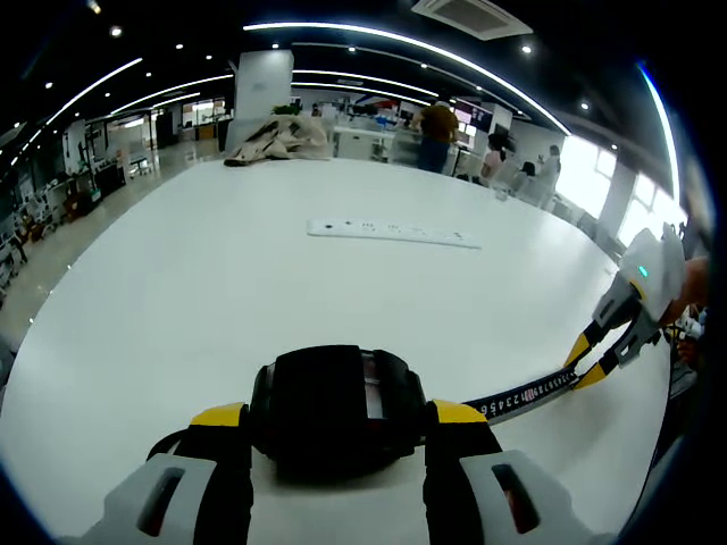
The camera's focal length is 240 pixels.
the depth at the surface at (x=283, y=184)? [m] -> 0.494
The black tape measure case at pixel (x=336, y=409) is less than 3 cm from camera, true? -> No.
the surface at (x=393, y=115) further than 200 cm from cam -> Yes.
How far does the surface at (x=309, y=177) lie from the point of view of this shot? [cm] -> 55.1
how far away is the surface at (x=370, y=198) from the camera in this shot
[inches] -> 18.9
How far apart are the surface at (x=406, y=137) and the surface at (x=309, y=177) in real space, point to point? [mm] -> 2785
